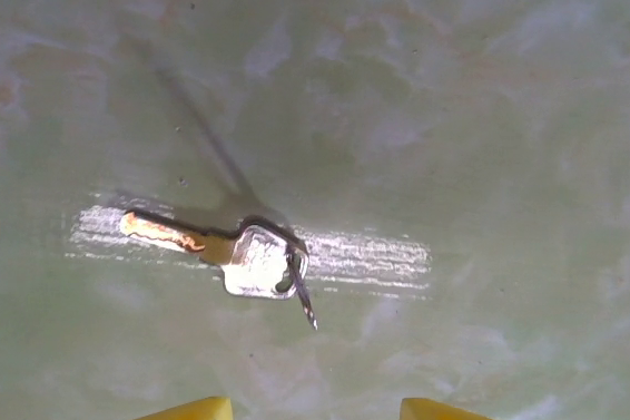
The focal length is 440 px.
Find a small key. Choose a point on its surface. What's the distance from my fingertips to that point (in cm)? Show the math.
Where the fingertips would meet: at (315, 392), depth: about 9.5 cm
Small key: at (259, 259), depth: about 12.9 cm
Forward = object depth - fingertip depth = 12.9 - 9.5 = 3.4 cm
Right of the fingertips: about -1.6 cm
Down from the fingertips: about -2.9 cm
Straight-line distance = sqrt(forward^2 + right^2 + down^2) = sqrt(3.4^2 + (-1.6)^2 + (-2.9)^2) = 4.7 cm
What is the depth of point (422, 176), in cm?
12.4
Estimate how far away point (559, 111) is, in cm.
12.1
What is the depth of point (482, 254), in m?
0.139
